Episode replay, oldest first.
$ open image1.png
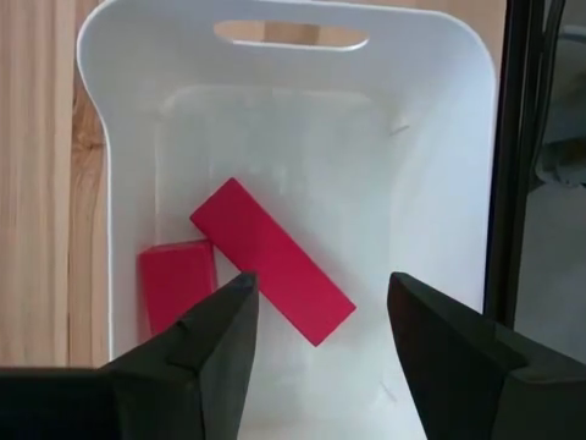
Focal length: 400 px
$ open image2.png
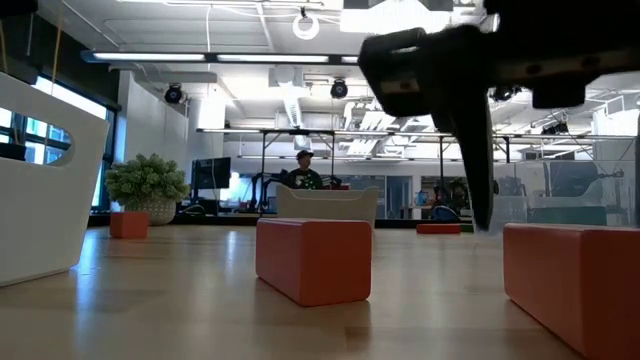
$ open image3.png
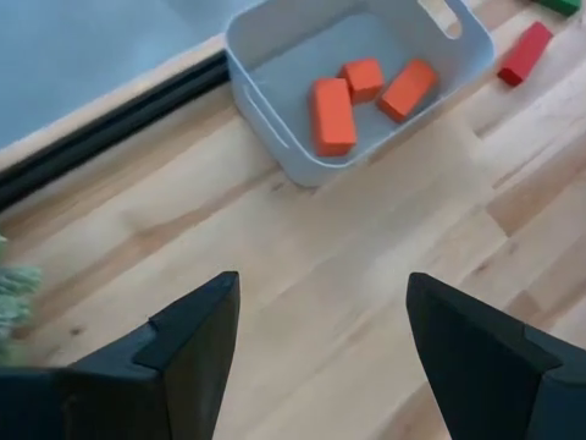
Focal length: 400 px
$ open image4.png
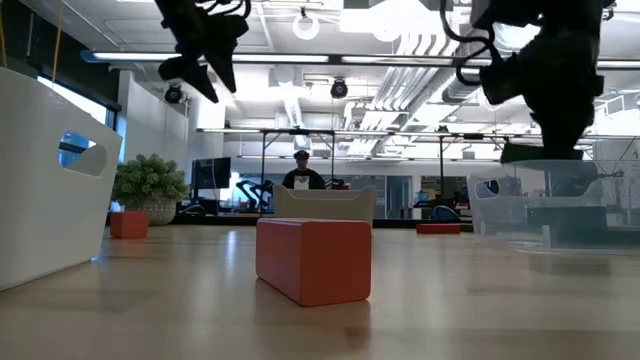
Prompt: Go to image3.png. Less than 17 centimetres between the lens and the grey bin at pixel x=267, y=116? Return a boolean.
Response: False

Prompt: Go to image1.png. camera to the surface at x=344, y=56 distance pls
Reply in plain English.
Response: Depth: 16.6 centimetres.

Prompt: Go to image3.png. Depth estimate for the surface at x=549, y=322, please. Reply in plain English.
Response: I'd say 36.1 centimetres.

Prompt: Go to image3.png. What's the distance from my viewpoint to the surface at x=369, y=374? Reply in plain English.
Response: Roughly 32.4 centimetres.

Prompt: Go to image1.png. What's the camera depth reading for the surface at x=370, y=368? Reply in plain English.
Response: The depth is 22.1 centimetres.

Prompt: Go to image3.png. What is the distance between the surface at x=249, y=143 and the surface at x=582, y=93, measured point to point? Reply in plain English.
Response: The distance is about 37.0 centimetres.

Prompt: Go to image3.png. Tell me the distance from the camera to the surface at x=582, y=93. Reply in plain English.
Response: Roughly 42.7 centimetres from the viewpoint.

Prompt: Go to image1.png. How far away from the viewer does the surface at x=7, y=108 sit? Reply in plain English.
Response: Estimated at 19.1 centimetres.

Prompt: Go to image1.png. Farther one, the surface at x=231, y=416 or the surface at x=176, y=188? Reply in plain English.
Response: The surface at x=176, y=188 is farther.

